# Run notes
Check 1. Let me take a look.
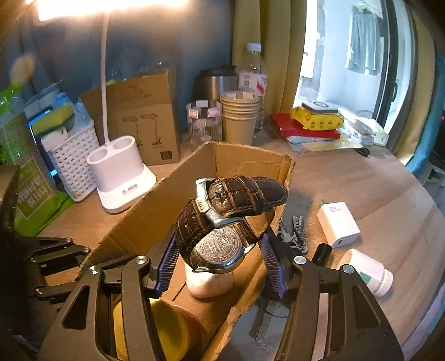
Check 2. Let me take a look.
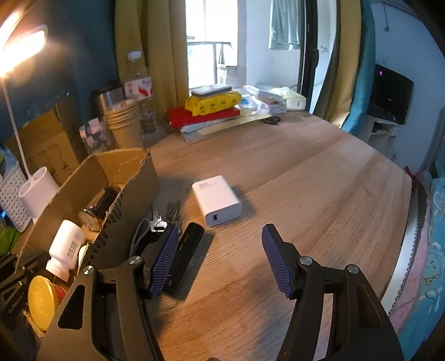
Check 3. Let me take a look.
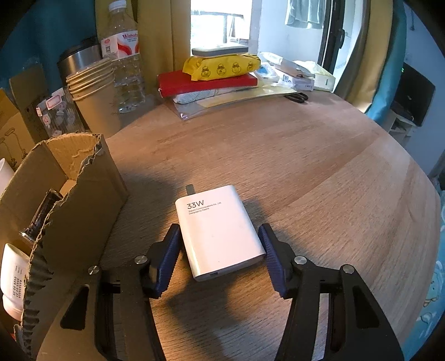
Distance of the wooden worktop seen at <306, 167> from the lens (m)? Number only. 0.175
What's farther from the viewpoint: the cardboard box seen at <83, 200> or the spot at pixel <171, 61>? spot at pixel <171, 61>
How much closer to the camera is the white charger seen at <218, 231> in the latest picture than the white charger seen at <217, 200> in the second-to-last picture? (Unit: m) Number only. 0.101
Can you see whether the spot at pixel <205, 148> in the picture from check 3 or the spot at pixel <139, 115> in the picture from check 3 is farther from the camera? spot at pixel <139, 115> in the picture from check 3
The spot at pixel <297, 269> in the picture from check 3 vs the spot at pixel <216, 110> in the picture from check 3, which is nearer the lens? spot at pixel <297, 269> in the picture from check 3
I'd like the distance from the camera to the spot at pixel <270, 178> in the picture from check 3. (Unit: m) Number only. 0.165
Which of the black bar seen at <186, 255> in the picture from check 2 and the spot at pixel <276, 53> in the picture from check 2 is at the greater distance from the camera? spot at pixel <276, 53> in the picture from check 2
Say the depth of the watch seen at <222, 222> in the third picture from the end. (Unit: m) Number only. 0.074
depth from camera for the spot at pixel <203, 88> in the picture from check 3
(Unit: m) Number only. 0.262
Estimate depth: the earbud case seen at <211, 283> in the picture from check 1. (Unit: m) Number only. 0.137
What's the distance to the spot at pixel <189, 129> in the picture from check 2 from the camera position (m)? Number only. 0.396
